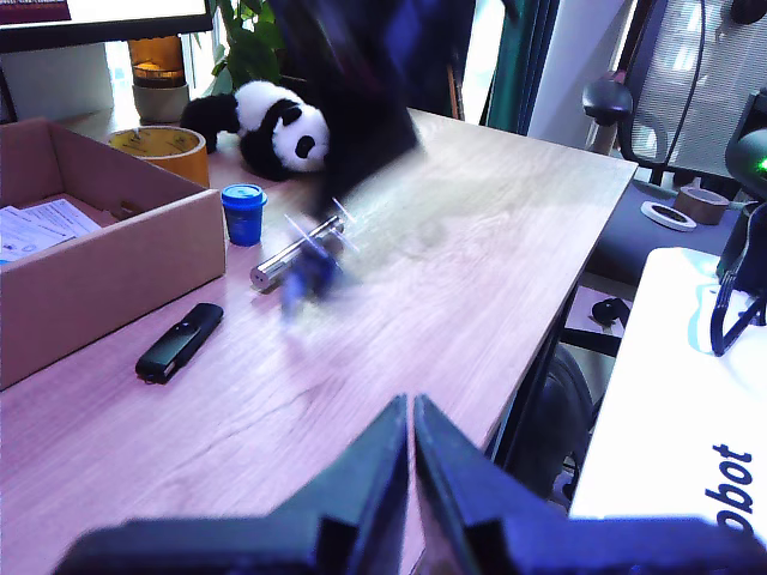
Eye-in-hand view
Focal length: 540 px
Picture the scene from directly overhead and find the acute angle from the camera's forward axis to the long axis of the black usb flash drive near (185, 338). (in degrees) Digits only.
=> 13
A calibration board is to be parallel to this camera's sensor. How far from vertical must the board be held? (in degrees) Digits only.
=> 33
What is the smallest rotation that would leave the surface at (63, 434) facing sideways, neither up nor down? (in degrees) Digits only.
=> 90
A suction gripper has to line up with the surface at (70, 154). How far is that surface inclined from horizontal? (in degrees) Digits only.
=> 90
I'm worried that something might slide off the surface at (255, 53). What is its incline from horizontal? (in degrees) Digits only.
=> 85
